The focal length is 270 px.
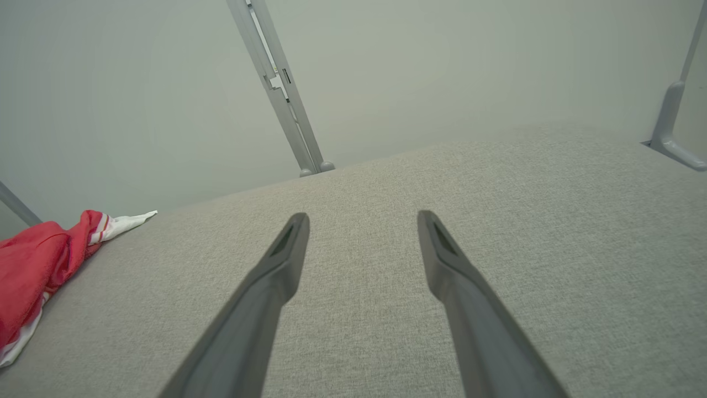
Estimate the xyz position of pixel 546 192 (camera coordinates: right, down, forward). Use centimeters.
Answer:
(20.0, -0.8, 27.8)

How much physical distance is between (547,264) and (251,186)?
77.6cm

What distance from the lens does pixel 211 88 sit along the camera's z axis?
67.0 cm

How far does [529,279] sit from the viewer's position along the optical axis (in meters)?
0.21

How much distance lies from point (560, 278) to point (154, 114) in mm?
892

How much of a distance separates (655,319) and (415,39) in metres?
0.63

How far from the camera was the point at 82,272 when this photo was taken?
0.39 meters

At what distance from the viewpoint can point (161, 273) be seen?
1.085 feet

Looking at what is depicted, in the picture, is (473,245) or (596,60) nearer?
(473,245)

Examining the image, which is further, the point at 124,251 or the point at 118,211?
the point at 118,211

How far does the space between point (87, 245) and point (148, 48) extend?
471mm

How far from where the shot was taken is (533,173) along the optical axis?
1.009 ft

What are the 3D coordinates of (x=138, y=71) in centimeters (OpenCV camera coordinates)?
(-52.4, -31.4, 64.3)

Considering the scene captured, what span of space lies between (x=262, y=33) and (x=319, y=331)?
0.65 metres

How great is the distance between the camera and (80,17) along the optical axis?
573mm

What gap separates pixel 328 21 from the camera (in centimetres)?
59.9

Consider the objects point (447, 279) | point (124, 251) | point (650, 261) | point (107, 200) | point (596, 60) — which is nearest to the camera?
point (447, 279)

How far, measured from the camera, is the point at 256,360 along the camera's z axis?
0.204ft

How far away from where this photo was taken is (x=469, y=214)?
0.28 metres

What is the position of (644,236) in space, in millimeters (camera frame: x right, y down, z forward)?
(237, 30, 211)

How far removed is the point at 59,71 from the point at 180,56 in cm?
32.9

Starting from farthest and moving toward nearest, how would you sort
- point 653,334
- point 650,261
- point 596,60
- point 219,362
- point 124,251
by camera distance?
point 596,60 > point 124,251 > point 650,261 > point 653,334 > point 219,362

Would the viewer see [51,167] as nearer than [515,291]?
No
